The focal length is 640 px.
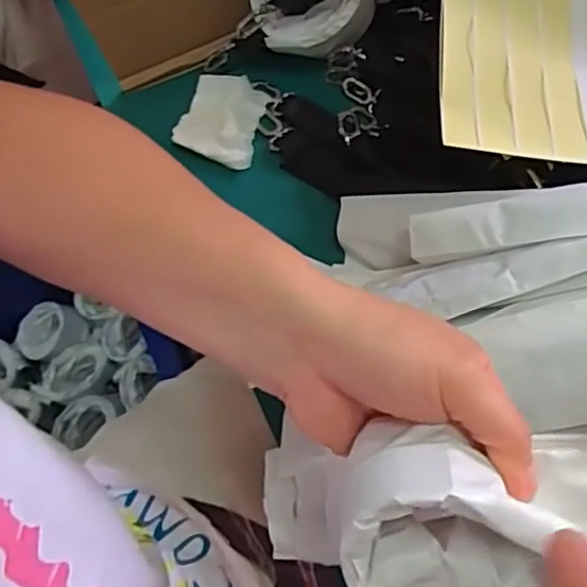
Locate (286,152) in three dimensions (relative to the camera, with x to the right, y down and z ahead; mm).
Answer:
(-4, -110, 483)

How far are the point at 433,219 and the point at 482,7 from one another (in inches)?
7.28

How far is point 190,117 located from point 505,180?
25.3 cm

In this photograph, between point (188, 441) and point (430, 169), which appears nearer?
point (430, 169)

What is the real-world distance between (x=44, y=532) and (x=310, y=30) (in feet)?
1.224

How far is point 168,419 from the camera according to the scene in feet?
1.945

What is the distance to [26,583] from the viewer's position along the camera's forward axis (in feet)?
0.752

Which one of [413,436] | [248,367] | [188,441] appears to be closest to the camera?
[413,436]

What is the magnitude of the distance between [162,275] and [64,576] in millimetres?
113

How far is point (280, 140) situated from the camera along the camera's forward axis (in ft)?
1.587

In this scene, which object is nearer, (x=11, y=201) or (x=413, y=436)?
(x=413, y=436)

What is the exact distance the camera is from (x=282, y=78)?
20.21 inches

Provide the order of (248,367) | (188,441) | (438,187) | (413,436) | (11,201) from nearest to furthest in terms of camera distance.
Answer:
(413,436)
(248,367)
(11,201)
(438,187)
(188,441)

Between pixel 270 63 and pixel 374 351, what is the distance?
346mm

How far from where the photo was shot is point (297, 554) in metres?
0.382

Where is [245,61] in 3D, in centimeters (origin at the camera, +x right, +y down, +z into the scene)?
(-3.9, -19.3, 51.4)

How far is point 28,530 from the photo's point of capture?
0.237 m

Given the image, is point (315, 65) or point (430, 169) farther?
point (315, 65)

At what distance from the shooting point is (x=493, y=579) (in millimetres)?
240

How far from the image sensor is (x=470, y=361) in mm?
238

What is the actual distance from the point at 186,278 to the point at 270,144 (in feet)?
0.750

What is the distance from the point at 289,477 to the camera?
383 millimetres

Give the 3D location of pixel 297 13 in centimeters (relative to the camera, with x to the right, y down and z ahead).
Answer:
(0.3, -22.5, 48.6)
